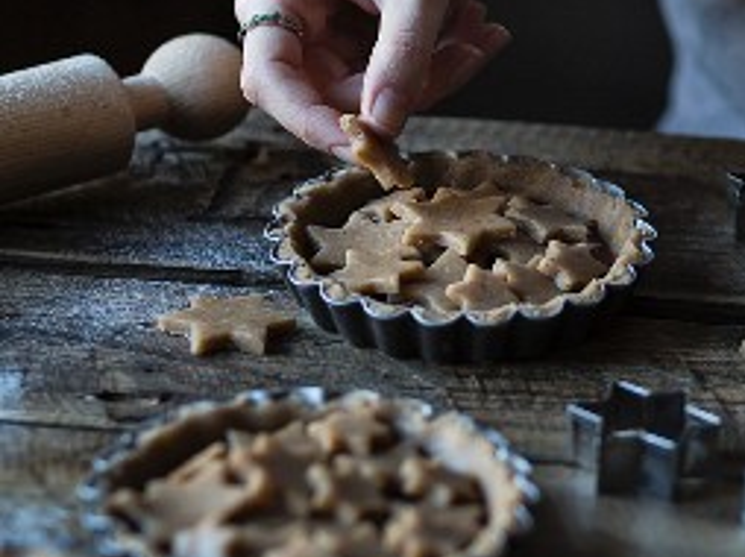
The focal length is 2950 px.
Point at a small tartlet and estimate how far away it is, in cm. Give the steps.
Pixel: (324, 499)
Endpoints: (89, 523), (535, 499)
Apparent size = √((535 − 89)² + (523 − 499)²) = 447 px
True size ≈ 11.9 cm
Distance = focal length × true size ÷ apparent size = 2950 × 11.9 ÷ 447 = 78.5 cm
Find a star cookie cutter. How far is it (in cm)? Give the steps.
Pixel: (643, 441)
Endpoints: (570, 432), (717, 447)
Apparent size = √((717 − 570)² + (447 − 432)²) = 148 px
True size ≈ 4.2 cm
Distance = focal length × true size ÷ apparent size = 2950 × 4.2 ÷ 148 = 83.7 cm
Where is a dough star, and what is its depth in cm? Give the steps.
Pixel: (227, 323)
Endpoints: (156, 323), (294, 321)
Apparent size = √((294 − 156)² + (323 − 321)²) = 138 px
True size ≈ 4.2 cm
Distance = focal length × true size ÷ apparent size = 2950 × 4.2 ÷ 138 = 89.8 cm
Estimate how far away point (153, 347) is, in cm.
89.7
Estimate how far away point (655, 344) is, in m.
0.912
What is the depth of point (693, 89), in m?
1.249
